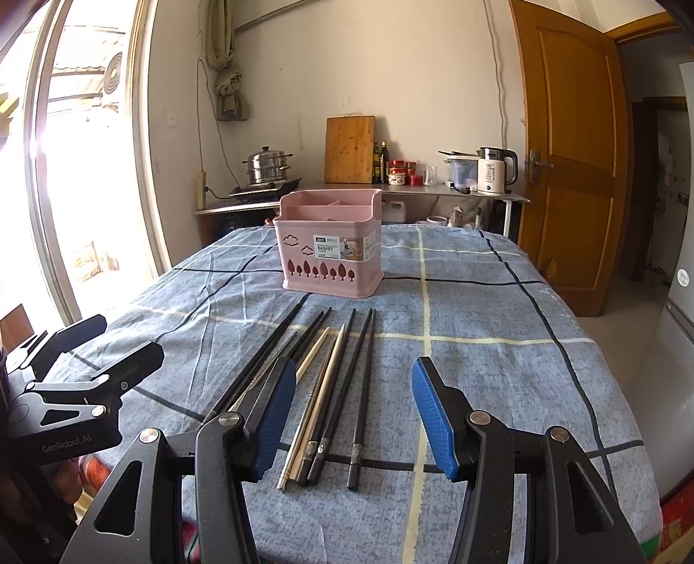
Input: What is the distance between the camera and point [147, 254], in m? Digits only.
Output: 1.302
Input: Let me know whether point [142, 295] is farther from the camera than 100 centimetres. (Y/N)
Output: N
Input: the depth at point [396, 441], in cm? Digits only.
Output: 18.4
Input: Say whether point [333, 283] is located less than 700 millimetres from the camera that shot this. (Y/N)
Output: Y
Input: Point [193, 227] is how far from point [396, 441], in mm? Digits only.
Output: 1682
